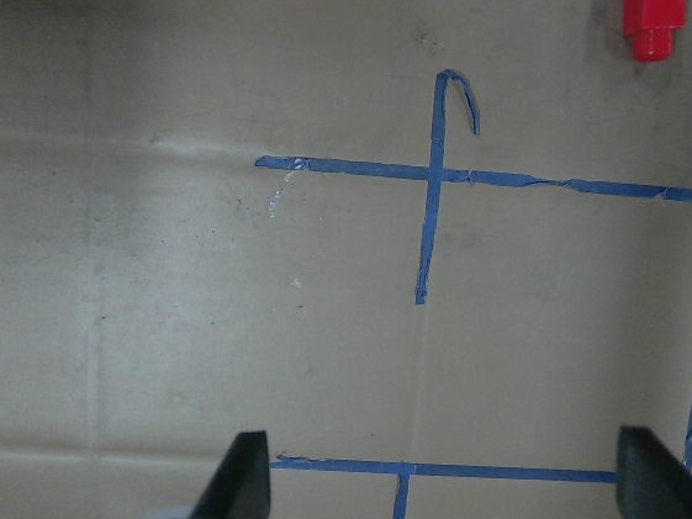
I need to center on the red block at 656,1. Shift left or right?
right
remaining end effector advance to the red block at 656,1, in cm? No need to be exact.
26
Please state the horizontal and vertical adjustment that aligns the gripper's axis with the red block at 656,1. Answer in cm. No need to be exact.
17 right, 19 up
